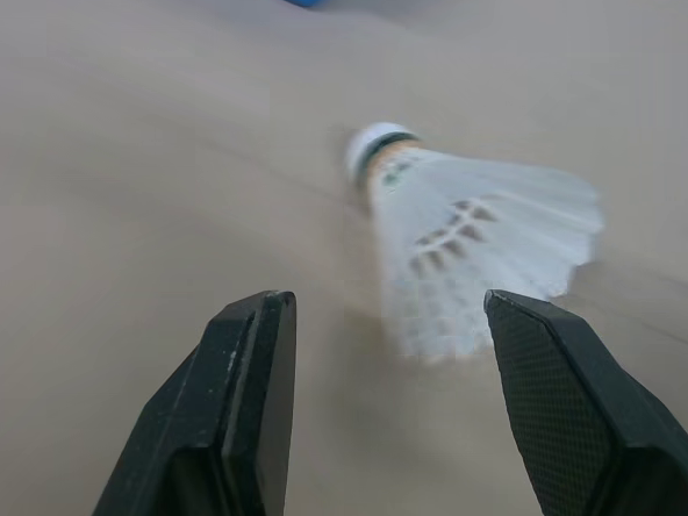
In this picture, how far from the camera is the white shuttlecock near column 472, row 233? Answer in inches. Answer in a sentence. The distance between the lens and the white shuttlecock near column 472, row 233 is 7.1 inches.
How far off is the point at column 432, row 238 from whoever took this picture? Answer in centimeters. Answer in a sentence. The camera is separated from the point at column 432, row 238 by 17.5 centimeters.
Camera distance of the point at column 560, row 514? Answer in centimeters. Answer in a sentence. The camera sees the point at column 560, row 514 at a depth of 6.8 centimeters.
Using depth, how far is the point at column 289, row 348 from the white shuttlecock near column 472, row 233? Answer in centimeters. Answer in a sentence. As the crow flies, the point at column 289, row 348 to the white shuttlecock near column 472, row 233 is 11.6 centimeters.
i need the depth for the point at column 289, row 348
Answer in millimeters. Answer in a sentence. The range from the camera to the point at column 289, row 348 is 85 millimeters.
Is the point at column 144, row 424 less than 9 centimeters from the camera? Yes
